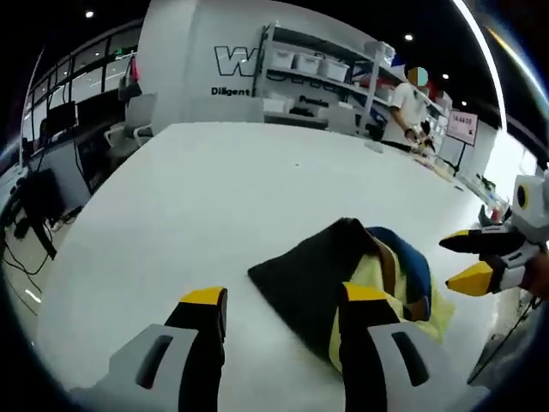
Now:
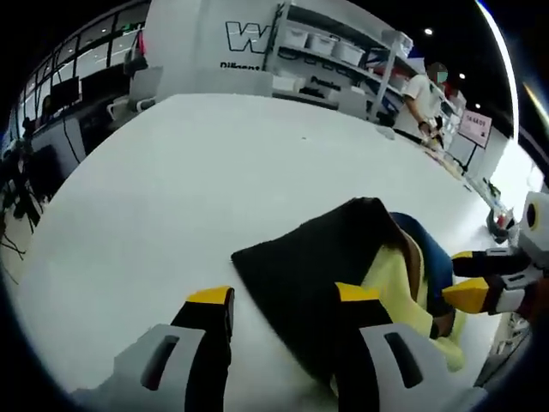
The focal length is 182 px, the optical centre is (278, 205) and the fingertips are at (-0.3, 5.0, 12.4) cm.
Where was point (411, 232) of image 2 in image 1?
[386, 241]
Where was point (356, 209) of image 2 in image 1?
[341, 229]
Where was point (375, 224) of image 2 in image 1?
[355, 239]
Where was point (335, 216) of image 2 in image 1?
[324, 236]
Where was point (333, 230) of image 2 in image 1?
[323, 247]
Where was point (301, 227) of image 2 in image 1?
[298, 247]
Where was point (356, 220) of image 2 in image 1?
[341, 237]
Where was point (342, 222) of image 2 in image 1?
[330, 240]
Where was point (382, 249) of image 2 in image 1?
[363, 257]
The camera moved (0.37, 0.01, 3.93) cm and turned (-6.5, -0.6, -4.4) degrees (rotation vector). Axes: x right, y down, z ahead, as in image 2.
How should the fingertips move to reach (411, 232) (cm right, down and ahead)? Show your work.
In image 1: (386, 241)
Lens distortion: too large to triangulate
Estimated depth ~ 13.5 cm
Right of the camera ~ 12.3 cm
Down from the camera ~ 2.4 cm
From the fingertips = (right, down, depth) - fingertips = (12.3, 2.4, 13.5) - (-0.3, 5.0, 12.4) = (12.6, -2.6, 1.1) cm
Between the fingers? no
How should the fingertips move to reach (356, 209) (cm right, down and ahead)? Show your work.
In image 1: (341, 229)
Lens distortion: too large to triangulate
Estimated depth ~ 16.4 cm
Right of the camera ~ 7.5 cm
Down from the camera ~ 0.4 cm
From the fingertips = (right, down, depth) - fingertips = (7.5, 0.4, 16.4) - (-0.3, 5.0, 12.4) = (7.8, -4.6, 4.0) cm
Between the fingers? no
